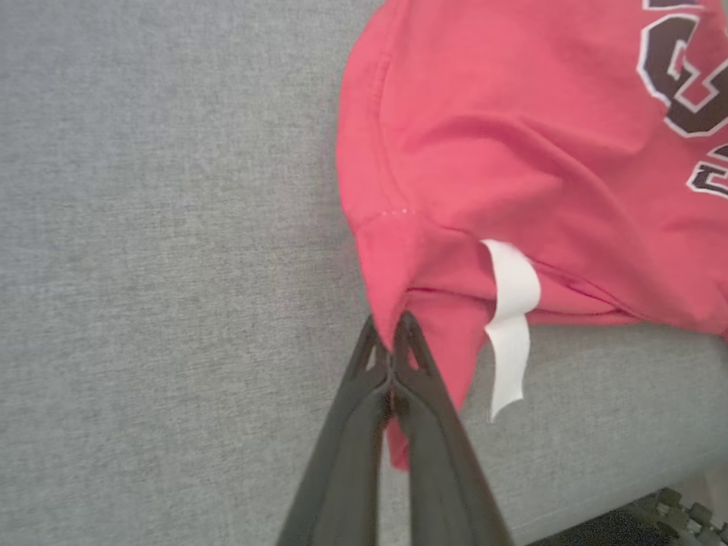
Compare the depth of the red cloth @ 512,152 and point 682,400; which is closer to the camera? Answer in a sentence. When the red cloth @ 512,152 and point 682,400 are compared by distance to the camera, the closer is the red cloth @ 512,152.
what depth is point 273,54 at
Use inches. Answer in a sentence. Seen from the camera, point 273,54 lies at a depth of 7.0in.
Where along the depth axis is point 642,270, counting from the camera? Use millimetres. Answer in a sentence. Point 642,270 sits 164mm from the camera.
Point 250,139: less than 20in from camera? yes
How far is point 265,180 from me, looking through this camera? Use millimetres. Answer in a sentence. The estimated depth of point 265,180 from the camera is 161mm.
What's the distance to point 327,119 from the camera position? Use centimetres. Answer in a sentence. Relative to the camera, point 327,119 sits at a depth of 17.5cm.
